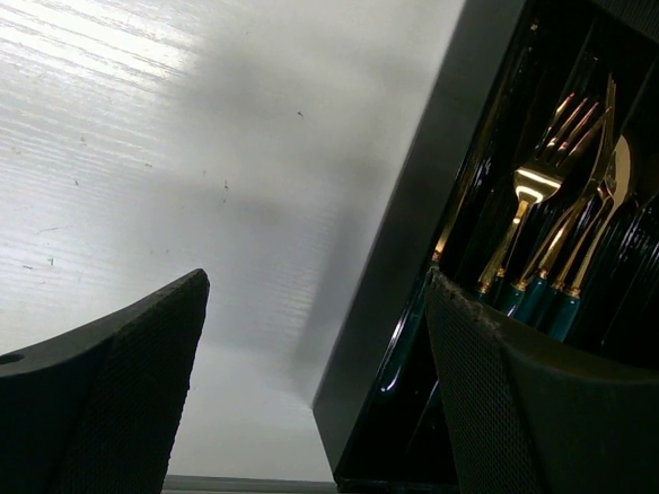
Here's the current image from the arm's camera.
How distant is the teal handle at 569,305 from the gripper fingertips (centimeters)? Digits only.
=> 17.0
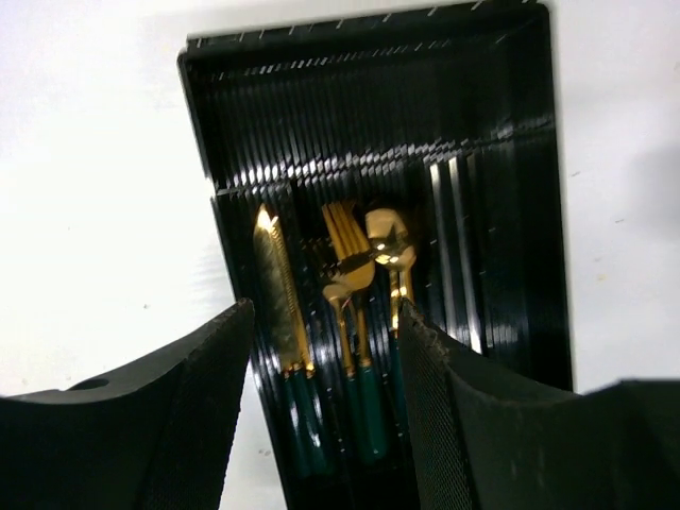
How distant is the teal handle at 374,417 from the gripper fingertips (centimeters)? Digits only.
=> 18.9
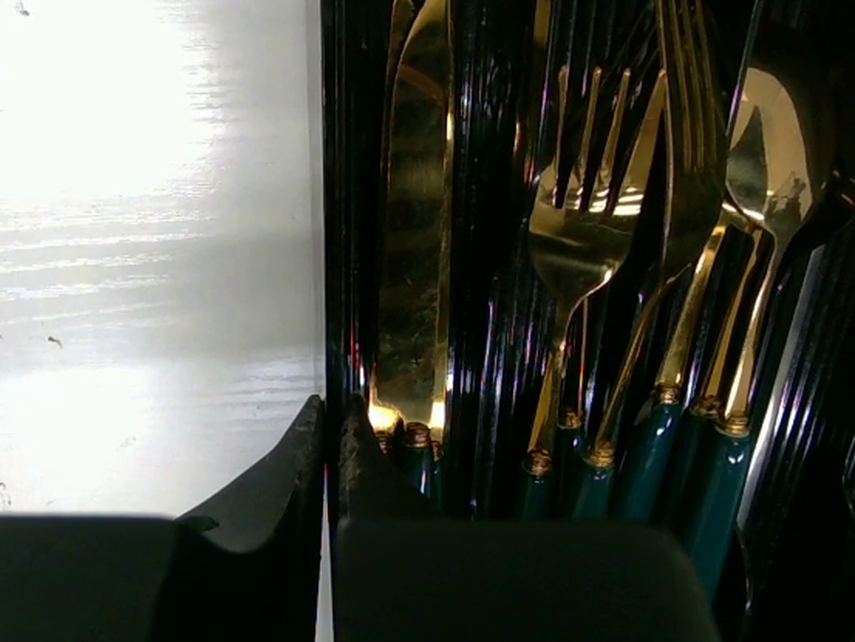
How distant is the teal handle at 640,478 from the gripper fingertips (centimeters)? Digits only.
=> 9.0
